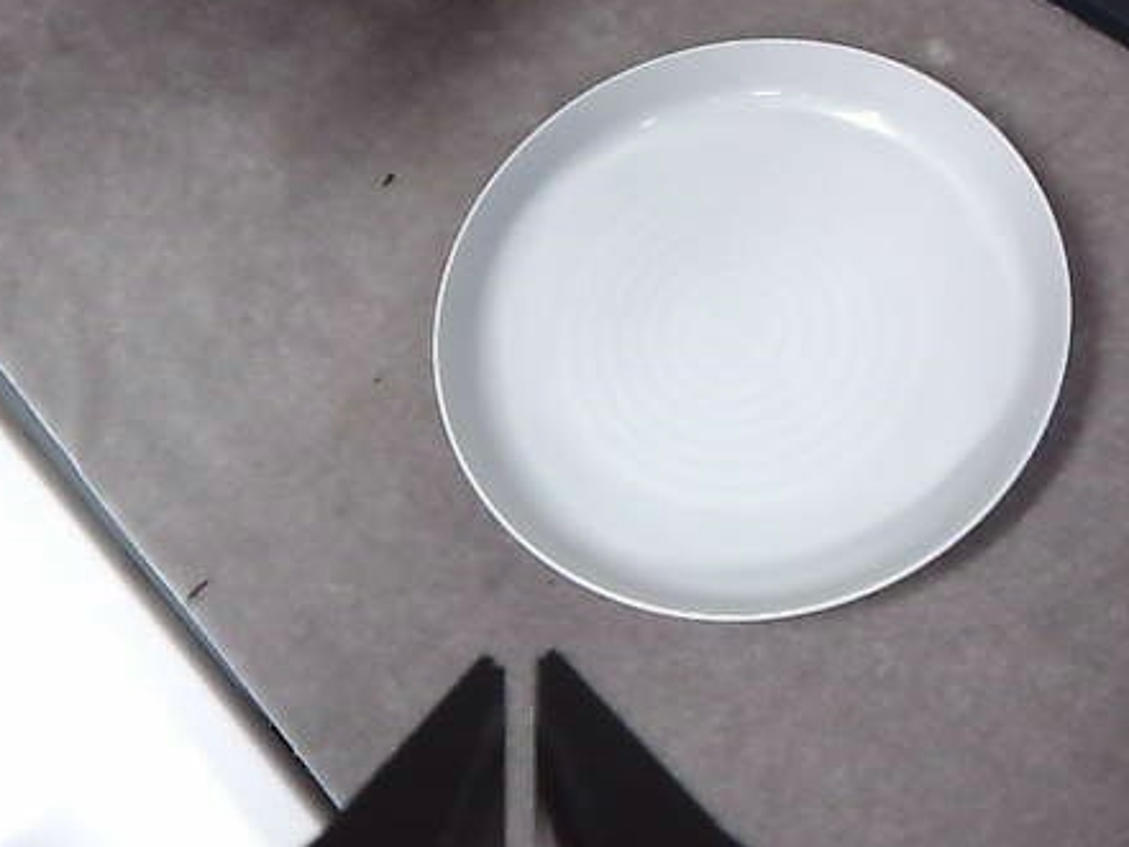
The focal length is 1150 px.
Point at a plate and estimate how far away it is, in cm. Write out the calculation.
Position in the image: (753, 331)
Edges: (436, 330), (1068, 330)
Size in pixels = 1068 - 436 = 632 px
Real size ≈ 18.4 cm
Depth = focal length * real size / size in pixels = 1150 * 18.4 / 632 = 33.5 cm
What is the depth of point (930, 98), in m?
0.35
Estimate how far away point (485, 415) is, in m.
0.36
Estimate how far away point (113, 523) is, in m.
0.40
